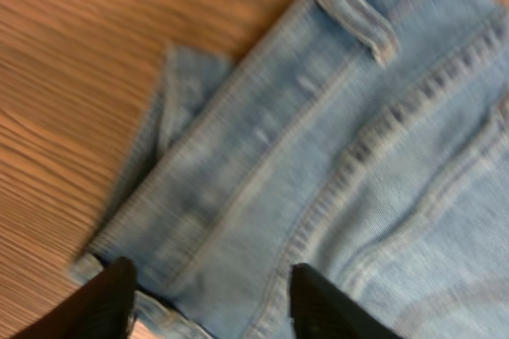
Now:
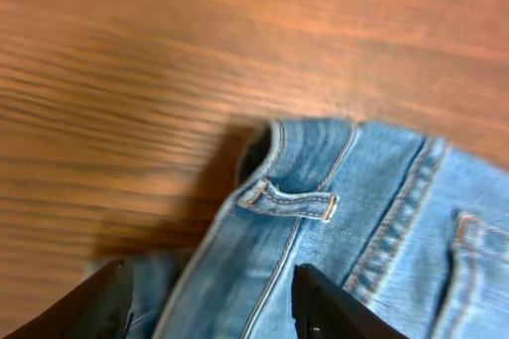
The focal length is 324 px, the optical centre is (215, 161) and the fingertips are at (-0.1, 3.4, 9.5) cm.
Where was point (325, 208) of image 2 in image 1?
[387, 44]
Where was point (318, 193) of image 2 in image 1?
[387, 23]
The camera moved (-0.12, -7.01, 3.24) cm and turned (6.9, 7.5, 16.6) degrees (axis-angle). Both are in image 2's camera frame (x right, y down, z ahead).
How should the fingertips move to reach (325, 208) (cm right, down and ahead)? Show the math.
Same point in image 1: (387, 44)
Lens distortion: small
Corrected for the turn = (387, 44) rotated by (-6.9, -7.5, -16.6) degrees = (300, 57)
Disparity in y = 57 - 208 = -151 px
Pixels from centre = 57 - 161 = -104 px
Depth = (focal length * move down - pixels from centre * move ahead) / disparity = (324 * (-7.01) - (-104) * 3.24) / (-151) = (-2271.24 - (-336.96)) / (-151) = -1934.28 / (-151) = 12.8 cm
Right of the camera = (x - centre x) * depth / focal length = (325 - 215) * 12.8 / 324 = 4.3 cm
Down from the camera = (y - centre y) * depth / focal length = (208 - 161) * 12.8 / 324 = 1.9 cm
Offset = (right, down, depth) - fingertips = (4.3, 1.9, 12.8) - (-0.1, 3.4, 9.5) = (4.4, -1.5, 3.3) cm
Would the fingertips close on that exact spot? no
